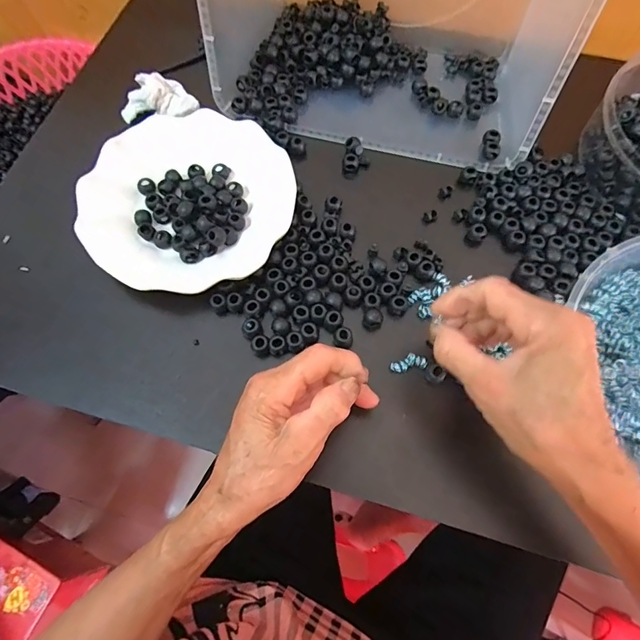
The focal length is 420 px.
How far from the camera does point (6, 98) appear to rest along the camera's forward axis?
0.641 m

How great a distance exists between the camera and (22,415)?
1.001 metres

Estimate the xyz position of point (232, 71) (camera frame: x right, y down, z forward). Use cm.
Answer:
(-8.3, -23.7, 40.1)

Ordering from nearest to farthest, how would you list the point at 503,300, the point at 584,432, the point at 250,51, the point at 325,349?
the point at 584,432
the point at 503,300
the point at 325,349
the point at 250,51

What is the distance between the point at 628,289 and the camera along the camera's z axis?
34.0 cm

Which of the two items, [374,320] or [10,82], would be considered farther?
[10,82]

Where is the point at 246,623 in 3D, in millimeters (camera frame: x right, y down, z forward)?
(-62, 257, 356)

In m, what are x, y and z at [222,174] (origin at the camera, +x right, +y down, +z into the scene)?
(-0.089, -0.134, 0.387)

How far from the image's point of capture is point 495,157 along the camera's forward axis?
38.8cm

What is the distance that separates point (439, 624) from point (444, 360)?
1.115 ft

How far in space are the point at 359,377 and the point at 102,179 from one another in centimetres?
29.8

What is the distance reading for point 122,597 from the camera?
0.274 m

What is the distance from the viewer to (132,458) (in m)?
1.061

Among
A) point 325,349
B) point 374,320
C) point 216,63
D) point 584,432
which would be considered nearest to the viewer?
point 584,432

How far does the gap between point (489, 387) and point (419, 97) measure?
0.322 meters

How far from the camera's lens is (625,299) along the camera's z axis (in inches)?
13.26

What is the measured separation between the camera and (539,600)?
433 millimetres

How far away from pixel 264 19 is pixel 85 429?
1007 millimetres

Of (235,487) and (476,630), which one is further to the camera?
(476,630)

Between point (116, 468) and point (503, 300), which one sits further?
point (116, 468)

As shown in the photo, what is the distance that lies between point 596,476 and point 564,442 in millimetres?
21

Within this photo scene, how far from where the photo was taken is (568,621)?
878 millimetres

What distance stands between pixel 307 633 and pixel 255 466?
203 millimetres
